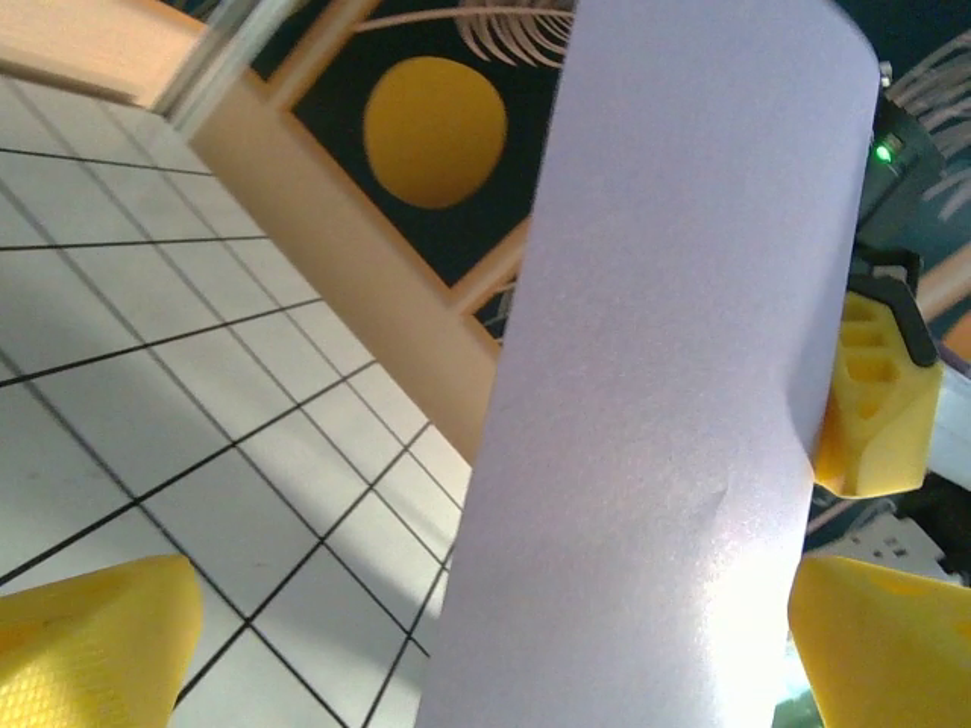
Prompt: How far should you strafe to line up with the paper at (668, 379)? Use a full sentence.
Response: With respect to the gripper tips, the lateral displacement of the paper at (668, 379) is 3.1 centimeters to the right.

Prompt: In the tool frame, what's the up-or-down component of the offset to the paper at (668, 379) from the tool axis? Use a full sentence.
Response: In the wrist view, the vertical jog that puts the tool tip in line with the paper at (668, 379) is 2.4 centimeters up.

